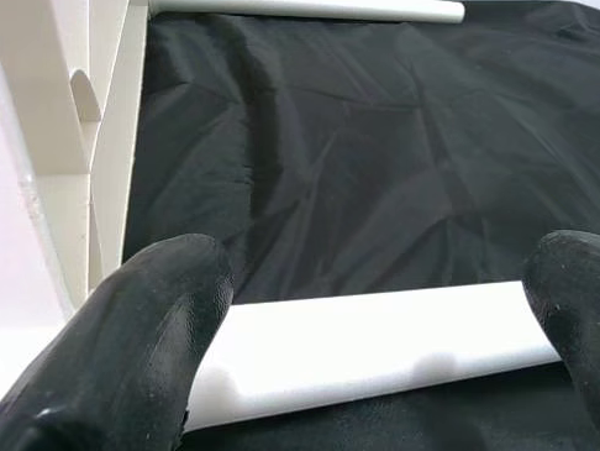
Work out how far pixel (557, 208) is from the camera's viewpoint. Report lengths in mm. The camera is 259 millimeters from pixel (557, 208).
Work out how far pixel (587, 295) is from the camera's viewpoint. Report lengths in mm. The camera is 77 millimeters from pixel (587, 295).
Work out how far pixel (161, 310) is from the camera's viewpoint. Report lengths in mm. The camera is 71 millimeters from pixel (161, 310).
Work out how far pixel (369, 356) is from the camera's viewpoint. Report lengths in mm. The camera is 157 millimeters from pixel (369, 356).
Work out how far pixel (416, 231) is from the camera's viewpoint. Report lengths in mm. The camera is 237 millimeters from pixel (416, 231).
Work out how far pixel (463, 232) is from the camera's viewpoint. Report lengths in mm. The camera is 237 millimeters from pixel (463, 232).
